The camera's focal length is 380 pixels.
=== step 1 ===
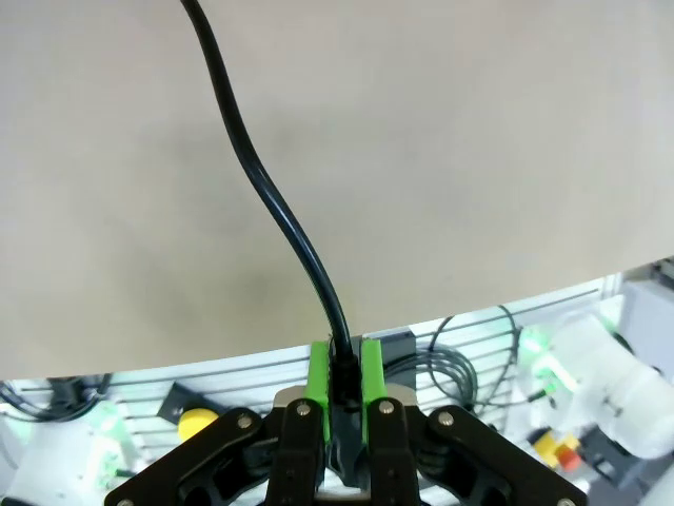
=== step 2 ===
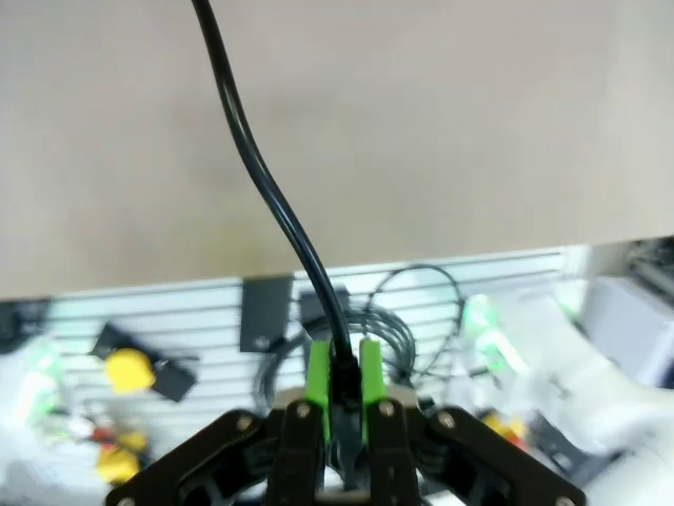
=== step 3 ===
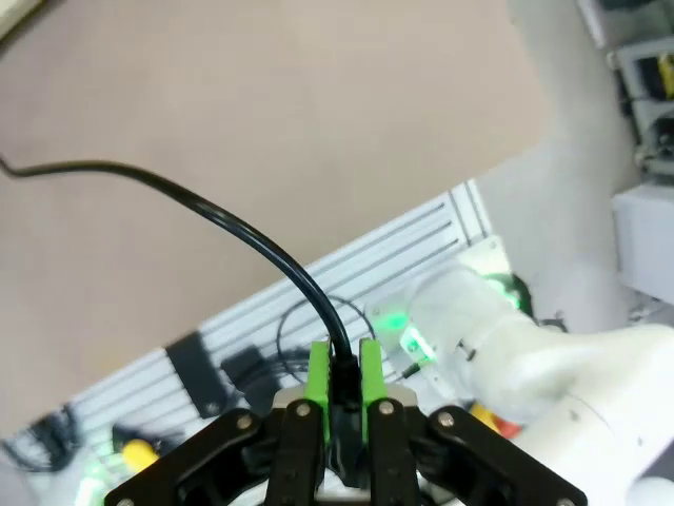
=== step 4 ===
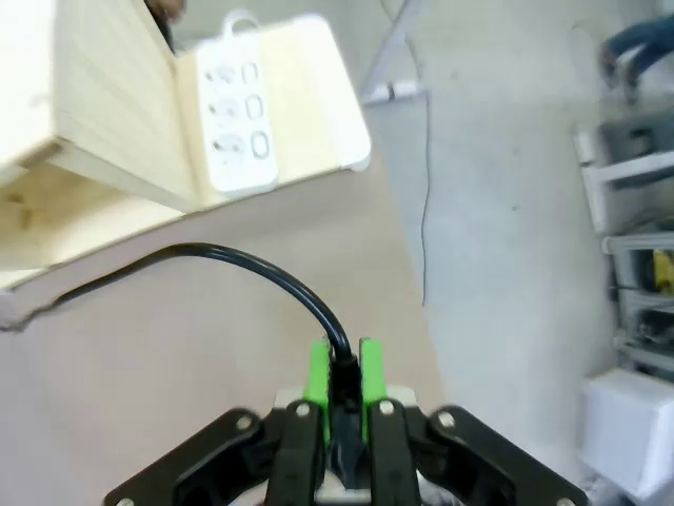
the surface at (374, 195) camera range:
47.7 cm
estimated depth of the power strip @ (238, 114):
36.7 cm
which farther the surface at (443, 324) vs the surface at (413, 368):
the surface at (443, 324)
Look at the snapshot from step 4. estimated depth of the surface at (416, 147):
144.3 cm
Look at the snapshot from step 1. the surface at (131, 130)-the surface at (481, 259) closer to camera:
the surface at (131, 130)
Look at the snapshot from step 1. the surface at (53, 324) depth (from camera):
24.8 cm
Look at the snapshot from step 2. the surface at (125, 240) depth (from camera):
24.9 cm
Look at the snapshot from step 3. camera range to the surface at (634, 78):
120.7 cm
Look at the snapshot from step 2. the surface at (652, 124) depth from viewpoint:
30.1 cm
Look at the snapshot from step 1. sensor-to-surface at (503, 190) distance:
28.0 cm
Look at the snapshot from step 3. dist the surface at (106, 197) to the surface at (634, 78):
195.9 cm
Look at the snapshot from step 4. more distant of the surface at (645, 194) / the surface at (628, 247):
the surface at (645, 194)
